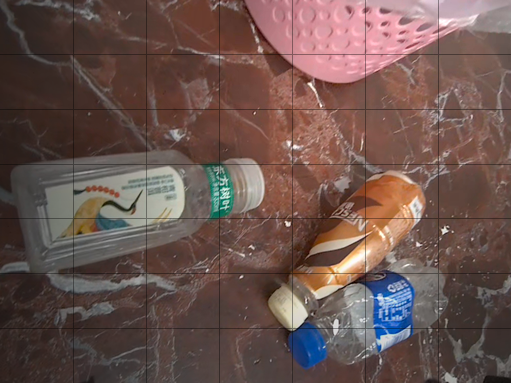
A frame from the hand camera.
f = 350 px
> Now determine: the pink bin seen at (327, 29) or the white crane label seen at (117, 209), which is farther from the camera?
pink bin
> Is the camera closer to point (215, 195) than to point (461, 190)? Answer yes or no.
Yes
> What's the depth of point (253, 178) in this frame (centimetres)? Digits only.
27.2
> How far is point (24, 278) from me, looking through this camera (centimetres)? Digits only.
22.9
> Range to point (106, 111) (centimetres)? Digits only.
27.0
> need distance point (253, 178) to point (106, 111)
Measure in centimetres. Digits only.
12.2
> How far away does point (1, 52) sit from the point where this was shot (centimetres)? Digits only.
24.7
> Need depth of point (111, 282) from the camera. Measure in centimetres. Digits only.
25.1
